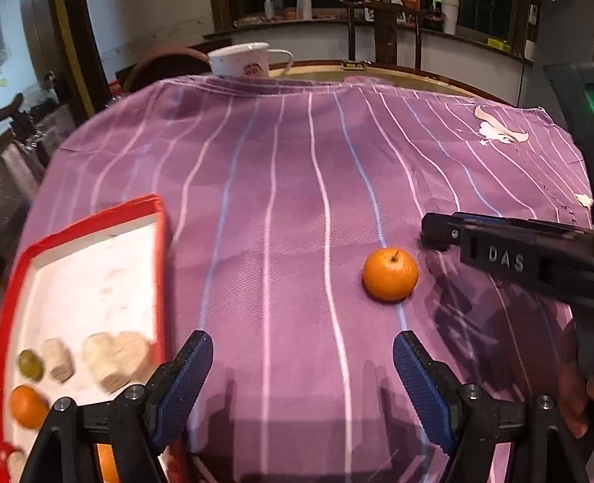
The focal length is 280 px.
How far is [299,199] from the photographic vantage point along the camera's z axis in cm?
23.7

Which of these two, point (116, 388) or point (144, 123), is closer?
point (116, 388)

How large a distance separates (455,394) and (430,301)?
0.365ft

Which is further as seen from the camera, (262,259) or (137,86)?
(137,86)

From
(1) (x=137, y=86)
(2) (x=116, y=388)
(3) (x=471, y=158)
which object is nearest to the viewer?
(2) (x=116, y=388)

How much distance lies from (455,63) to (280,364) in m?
1.707

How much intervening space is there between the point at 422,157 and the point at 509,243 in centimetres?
21.2

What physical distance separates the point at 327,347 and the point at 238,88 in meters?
0.404

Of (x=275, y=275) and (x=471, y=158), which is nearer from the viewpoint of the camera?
(x=275, y=275)

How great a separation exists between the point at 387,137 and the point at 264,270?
0.704 ft

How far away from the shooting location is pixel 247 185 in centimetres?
25.6

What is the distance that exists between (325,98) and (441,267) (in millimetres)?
323

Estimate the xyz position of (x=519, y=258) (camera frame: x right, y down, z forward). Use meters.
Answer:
(0.086, 0.005, 0.083)

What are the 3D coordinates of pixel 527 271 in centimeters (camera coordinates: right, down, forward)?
(8.9, 1.0, 8.0)

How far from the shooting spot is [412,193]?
0.234 m

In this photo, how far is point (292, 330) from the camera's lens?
0.164 metres

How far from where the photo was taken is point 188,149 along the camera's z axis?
30.1 centimetres

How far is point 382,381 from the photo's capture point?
0.138 meters

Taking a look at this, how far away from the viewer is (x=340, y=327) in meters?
0.162

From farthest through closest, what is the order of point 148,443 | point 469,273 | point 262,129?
point 262,129 → point 469,273 → point 148,443

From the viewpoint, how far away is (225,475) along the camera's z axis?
0.345 feet

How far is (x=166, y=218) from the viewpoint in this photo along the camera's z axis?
219mm

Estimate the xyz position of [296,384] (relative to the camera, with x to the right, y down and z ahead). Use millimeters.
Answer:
(-1, 79, 140)
